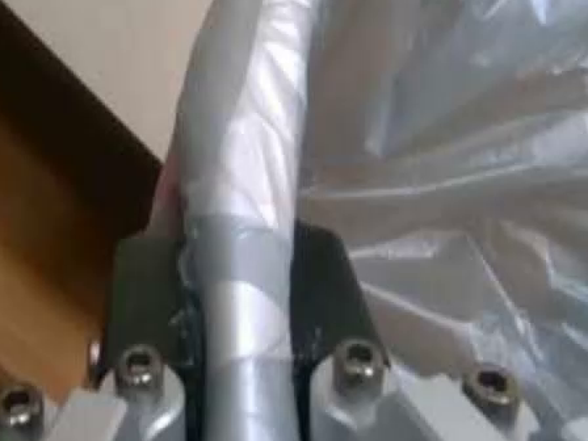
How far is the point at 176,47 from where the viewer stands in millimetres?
370

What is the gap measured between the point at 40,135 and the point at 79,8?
0.325 metres

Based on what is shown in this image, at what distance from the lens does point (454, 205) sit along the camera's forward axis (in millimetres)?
196

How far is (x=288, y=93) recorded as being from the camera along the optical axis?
13.1cm

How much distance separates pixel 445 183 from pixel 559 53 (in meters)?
0.039

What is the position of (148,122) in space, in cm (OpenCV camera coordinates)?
(-9.0, -4.5, 39.0)

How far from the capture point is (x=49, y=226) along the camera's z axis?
60.4cm

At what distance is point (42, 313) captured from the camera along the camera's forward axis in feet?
1.818

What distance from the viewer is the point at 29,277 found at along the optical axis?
0.560 metres

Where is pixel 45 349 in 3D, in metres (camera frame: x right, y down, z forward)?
(-0.219, 0.087, 0.541)

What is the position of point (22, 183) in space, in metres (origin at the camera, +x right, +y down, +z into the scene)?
(-0.269, -0.027, 0.602)

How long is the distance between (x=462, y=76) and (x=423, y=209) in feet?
0.099

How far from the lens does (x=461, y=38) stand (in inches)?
7.22

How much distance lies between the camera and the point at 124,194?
0.712 meters

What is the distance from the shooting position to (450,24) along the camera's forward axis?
181 millimetres
